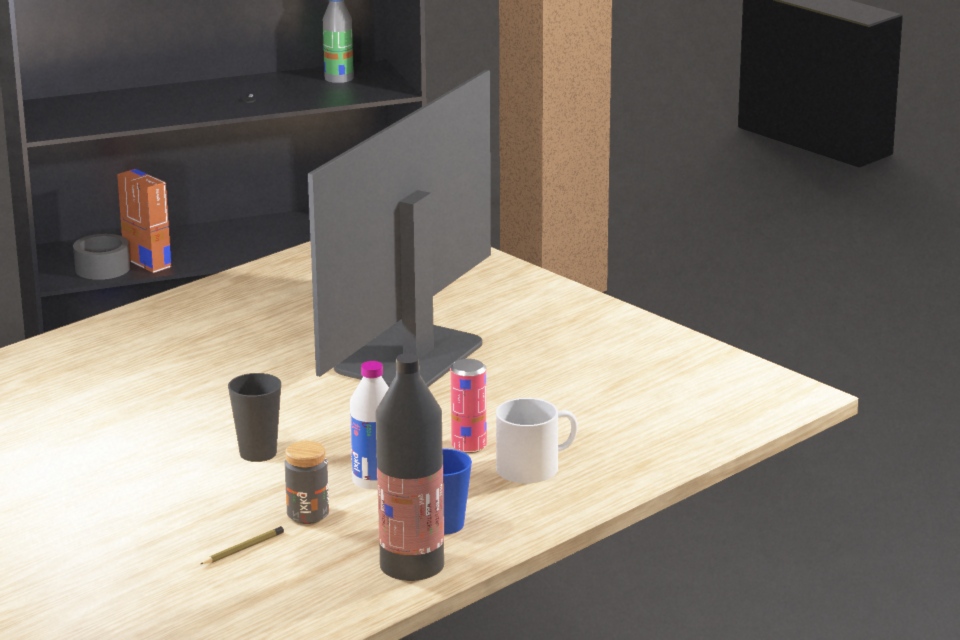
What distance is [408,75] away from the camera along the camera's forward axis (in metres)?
4.413

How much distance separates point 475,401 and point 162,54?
121.2cm

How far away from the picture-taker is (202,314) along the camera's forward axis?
4.015 metres

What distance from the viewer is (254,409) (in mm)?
3489

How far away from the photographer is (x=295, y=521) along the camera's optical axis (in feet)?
11.060

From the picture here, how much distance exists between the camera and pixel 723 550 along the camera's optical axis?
4560 mm

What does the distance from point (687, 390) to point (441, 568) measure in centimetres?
66.1

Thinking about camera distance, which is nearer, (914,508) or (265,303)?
(265,303)

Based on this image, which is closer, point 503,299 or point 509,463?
point 509,463

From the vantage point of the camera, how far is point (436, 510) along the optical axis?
320.0cm

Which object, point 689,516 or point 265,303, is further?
point 689,516

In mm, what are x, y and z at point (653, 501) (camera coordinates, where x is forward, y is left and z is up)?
(3435, -248, -260)

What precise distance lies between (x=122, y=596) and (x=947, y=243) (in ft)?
10.560

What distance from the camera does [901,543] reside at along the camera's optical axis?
457.9cm

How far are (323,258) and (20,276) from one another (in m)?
1.097

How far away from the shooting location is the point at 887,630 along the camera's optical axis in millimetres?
4298

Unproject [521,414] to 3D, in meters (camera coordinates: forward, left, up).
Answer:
(3.522, -0.061, -0.139)
